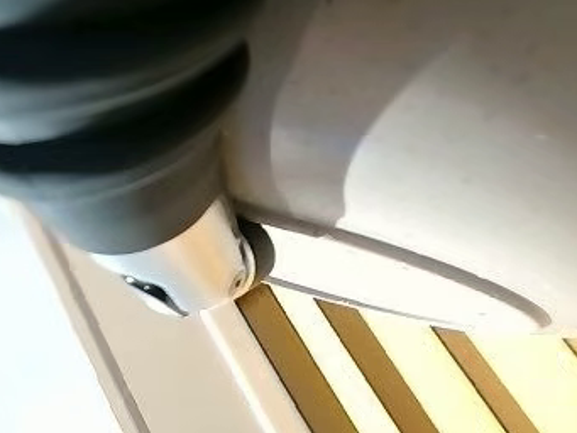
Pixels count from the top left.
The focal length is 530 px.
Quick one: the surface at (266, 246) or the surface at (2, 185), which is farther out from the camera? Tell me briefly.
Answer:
The more distant is the surface at (266, 246).
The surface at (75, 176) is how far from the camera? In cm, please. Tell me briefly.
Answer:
Its depth is about 6.6 cm.
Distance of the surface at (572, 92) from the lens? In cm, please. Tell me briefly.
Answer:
Roughly 7.4 cm.
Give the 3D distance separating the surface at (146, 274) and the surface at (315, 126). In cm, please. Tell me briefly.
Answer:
Somewhere around 4.3 cm.
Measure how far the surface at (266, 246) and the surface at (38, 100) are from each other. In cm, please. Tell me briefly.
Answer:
It's about 5.7 cm.
